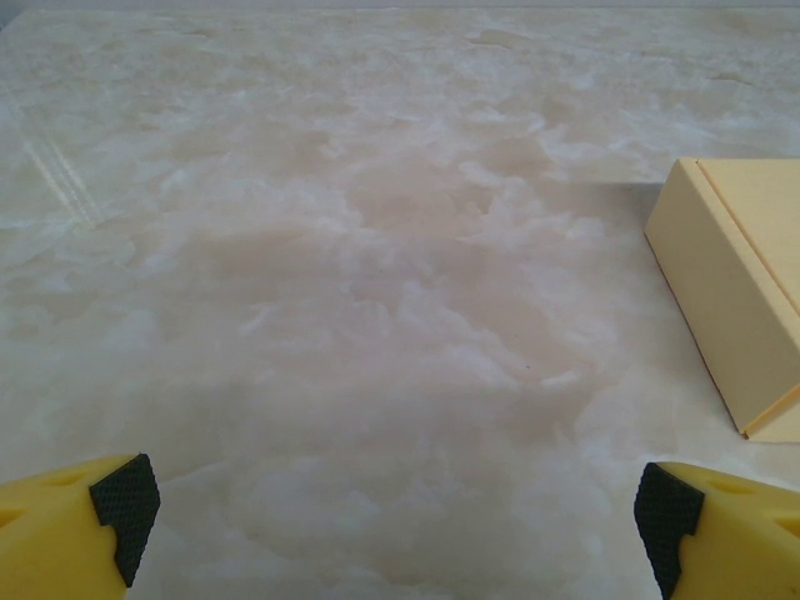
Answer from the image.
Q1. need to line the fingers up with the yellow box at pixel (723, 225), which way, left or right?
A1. right

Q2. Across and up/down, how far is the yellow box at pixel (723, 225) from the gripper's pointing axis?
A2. Right: 0.115 meters, up: 0.022 meters

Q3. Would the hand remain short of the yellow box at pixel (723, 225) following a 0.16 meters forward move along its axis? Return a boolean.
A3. False

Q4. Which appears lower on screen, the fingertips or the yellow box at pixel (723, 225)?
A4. The fingertips

